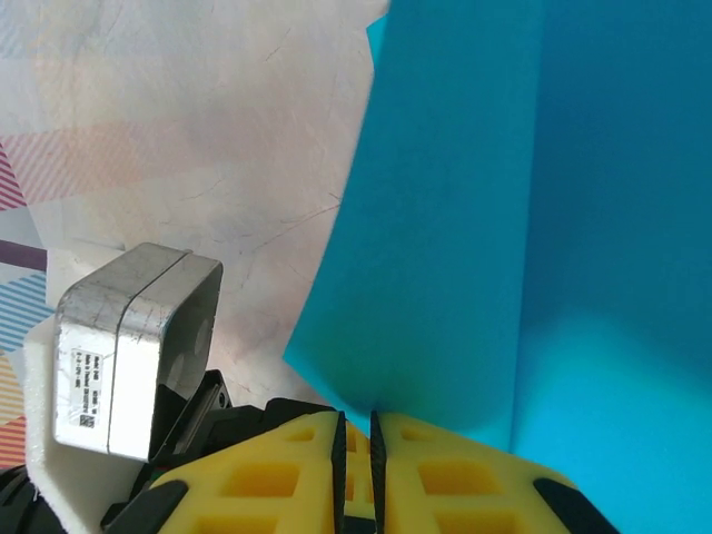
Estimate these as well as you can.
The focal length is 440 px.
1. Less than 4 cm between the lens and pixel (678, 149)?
No.
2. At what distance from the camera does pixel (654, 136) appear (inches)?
3.0 in.
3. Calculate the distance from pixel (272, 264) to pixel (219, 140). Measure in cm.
5.5 cm.
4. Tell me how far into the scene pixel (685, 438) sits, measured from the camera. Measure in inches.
3.4 in.
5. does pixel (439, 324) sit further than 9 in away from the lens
No.
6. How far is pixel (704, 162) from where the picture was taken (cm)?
7.3 cm.
